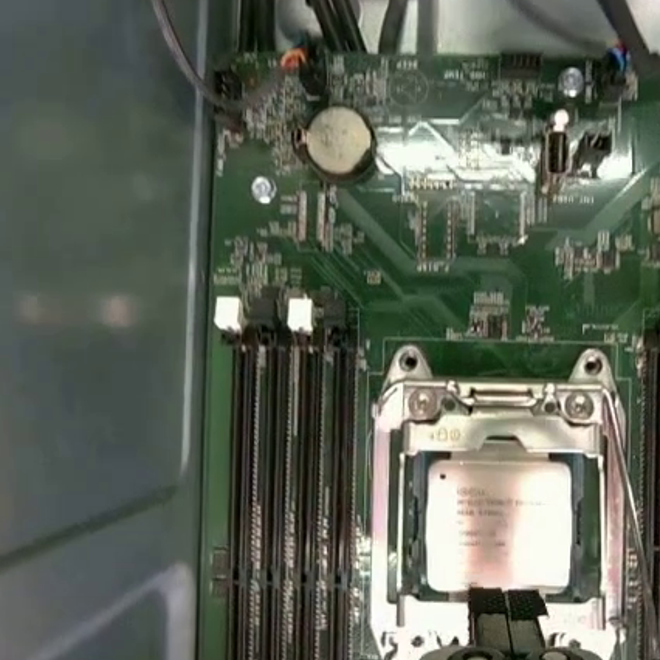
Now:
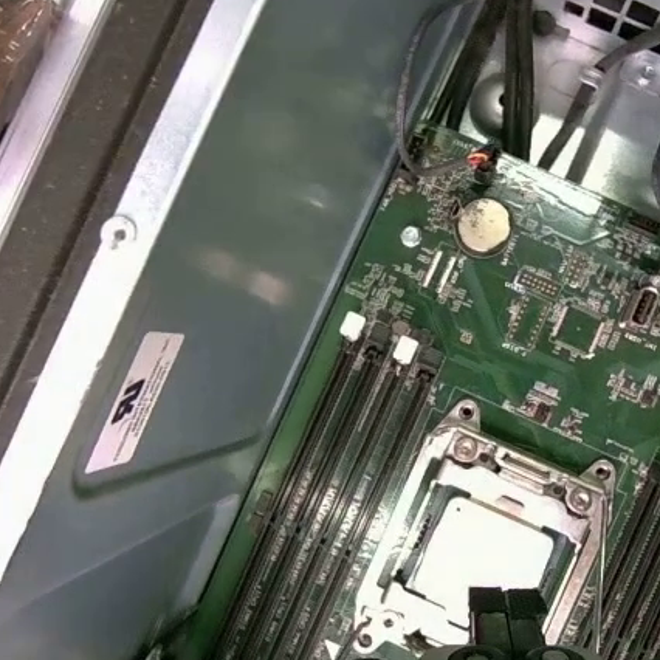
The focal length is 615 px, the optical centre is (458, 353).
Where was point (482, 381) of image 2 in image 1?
[413, 319]
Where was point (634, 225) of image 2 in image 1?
[510, 70]
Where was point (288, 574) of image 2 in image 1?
[282, 632]
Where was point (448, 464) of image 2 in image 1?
[410, 428]
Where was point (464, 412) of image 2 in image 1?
[406, 363]
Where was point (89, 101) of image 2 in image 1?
out of view
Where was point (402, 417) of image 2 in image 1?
[336, 398]
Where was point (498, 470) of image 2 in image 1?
[470, 411]
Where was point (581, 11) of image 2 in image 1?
out of view
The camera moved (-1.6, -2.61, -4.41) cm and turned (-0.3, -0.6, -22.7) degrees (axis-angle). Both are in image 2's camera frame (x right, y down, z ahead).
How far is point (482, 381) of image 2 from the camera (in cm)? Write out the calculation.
In image 1: (413, 319)
Lens distortion: small
Corrected for the turn = (413, 319) rotated by (0.3, 0.6, 22.7) degrees = (437, 302)
Parallax in y = 302 - 381 = -79 px
Pixels from centre = 302 - 353 = -51 px
Depth = (focal length * move down - pixels from centre * move ahead) / parallax = (615 * (-2.61) - (-51) * (-4.41)) / (-79) = (-1605.15 - 224.91) / (-79) = -1830.06 / (-79) = 23.2 cm
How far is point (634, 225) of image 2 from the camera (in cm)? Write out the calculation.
In image 1: (510, 70)
Lens distortion: small
Corrected for the turn = (510, 70) rotated by (0.3, 0.6, 22.7) degrees = (623, 109)
Parallax in y = 109 - 225 = -116 px
Pixels from centre = 109 - 353 = -244 px
Depth = (focal length * move down - pixels from centre * move ahead) / parallax = (615 * (-2.61) - (-244) * (-4.41)) / (-116) = (-1605.15 - 1076.04) / (-116) = -2681.19 / (-116) = 23.1 cm
